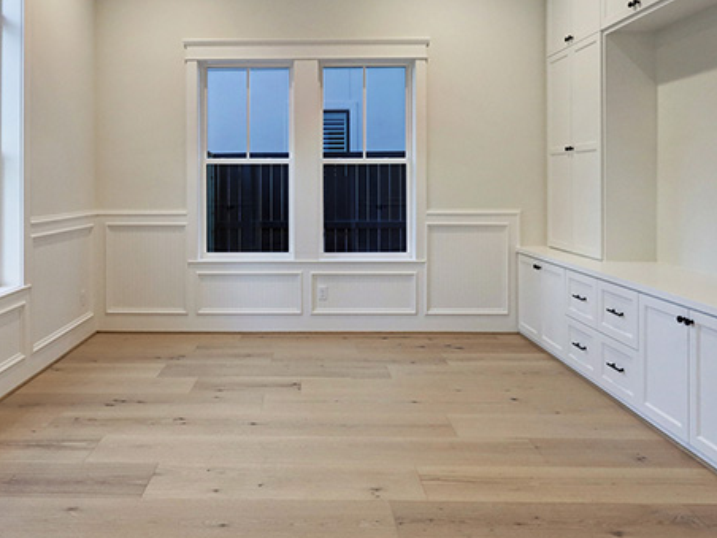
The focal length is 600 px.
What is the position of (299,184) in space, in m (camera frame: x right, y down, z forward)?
(-0.51, -0.70, 4.88)

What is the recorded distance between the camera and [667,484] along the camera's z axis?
264 centimetres

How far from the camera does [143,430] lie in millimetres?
2908

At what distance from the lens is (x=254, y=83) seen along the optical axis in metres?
4.83

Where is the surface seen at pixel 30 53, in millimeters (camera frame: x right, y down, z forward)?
(-2019, -1326, 3411)

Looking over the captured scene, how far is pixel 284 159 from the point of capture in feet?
16.1

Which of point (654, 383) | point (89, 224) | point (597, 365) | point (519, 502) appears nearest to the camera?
point (519, 502)

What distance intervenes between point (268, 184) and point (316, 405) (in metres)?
2.21

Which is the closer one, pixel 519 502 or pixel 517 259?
pixel 519 502

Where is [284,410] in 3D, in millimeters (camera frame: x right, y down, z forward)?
(-413, 742, 3268)

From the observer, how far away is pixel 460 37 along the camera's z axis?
4.81m

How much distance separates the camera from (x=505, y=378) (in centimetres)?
396

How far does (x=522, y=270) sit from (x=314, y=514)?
10.5 feet

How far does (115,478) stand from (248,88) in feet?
11.0

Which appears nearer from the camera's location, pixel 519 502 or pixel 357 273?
pixel 519 502

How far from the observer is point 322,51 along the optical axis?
4722 mm

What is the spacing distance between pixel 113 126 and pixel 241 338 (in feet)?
6.59

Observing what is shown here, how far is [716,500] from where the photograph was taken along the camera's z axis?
2.53 m

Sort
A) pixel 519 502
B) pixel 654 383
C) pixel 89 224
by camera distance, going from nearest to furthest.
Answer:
pixel 519 502, pixel 654 383, pixel 89 224

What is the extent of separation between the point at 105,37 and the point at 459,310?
3616 millimetres

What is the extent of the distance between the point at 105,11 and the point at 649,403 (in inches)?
180

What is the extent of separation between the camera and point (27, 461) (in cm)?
254

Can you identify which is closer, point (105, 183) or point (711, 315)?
point (711, 315)
